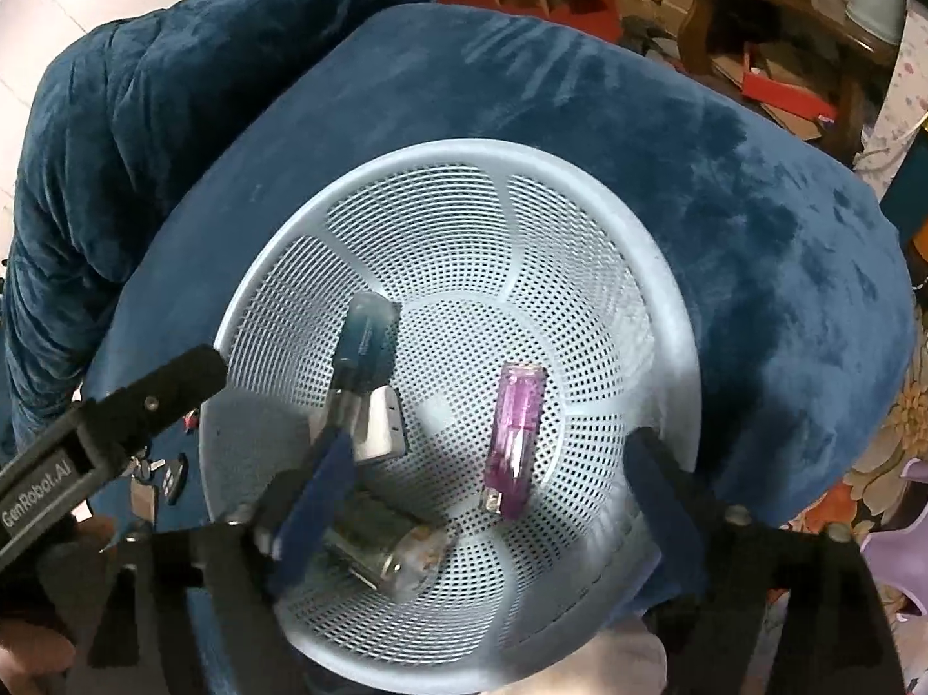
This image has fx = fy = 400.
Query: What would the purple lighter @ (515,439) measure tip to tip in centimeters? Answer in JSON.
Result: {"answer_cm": 8}
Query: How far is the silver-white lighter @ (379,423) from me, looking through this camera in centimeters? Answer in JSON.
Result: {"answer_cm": 21}
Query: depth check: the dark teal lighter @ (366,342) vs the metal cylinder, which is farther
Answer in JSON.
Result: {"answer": "dark teal lighter"}
